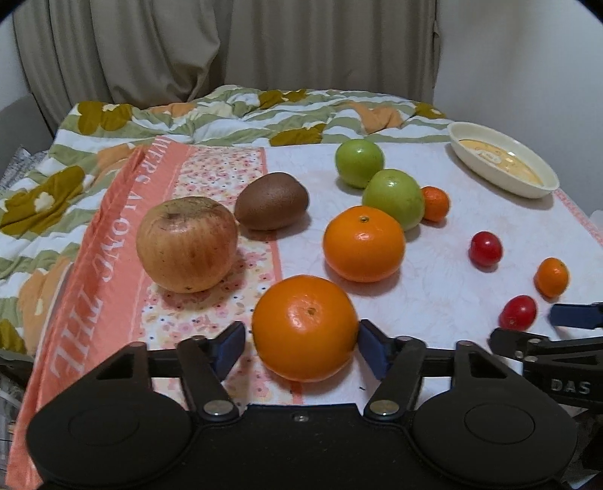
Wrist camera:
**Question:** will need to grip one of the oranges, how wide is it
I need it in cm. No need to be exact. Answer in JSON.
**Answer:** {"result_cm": 5}

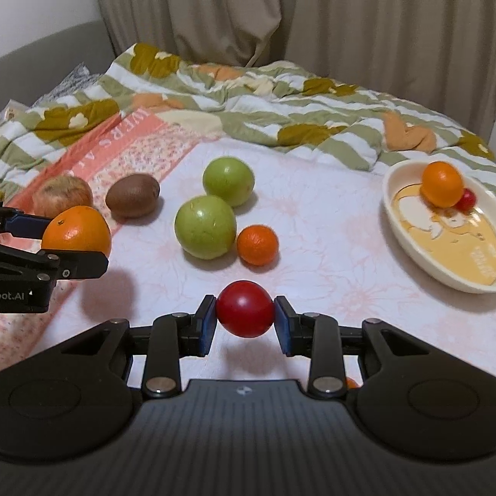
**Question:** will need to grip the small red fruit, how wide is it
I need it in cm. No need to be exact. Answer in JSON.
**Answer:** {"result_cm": 3}

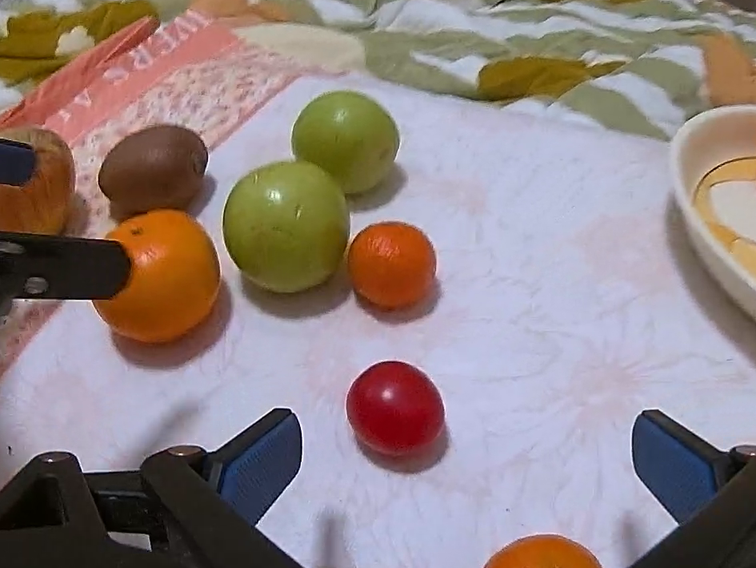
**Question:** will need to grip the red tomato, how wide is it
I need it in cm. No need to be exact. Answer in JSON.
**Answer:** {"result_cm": 3}

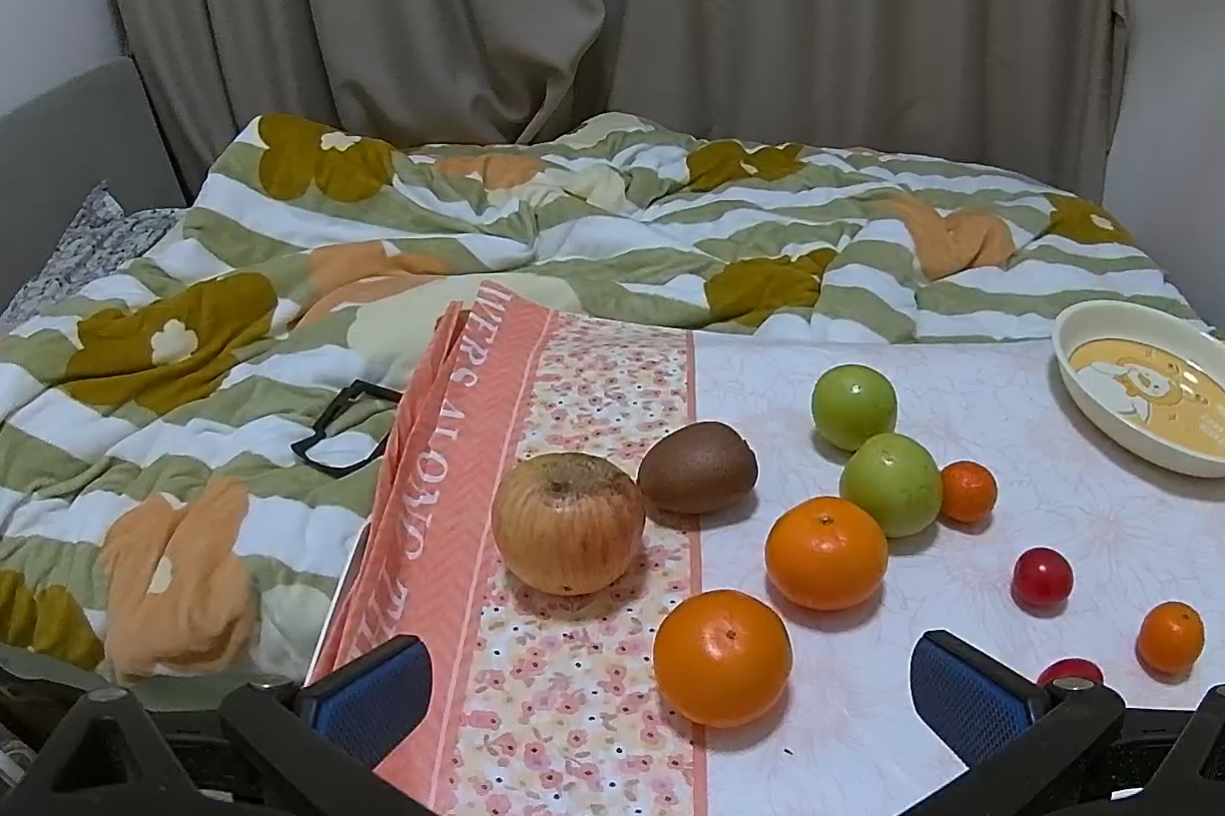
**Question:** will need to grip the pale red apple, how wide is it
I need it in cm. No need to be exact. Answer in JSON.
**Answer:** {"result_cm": 7}

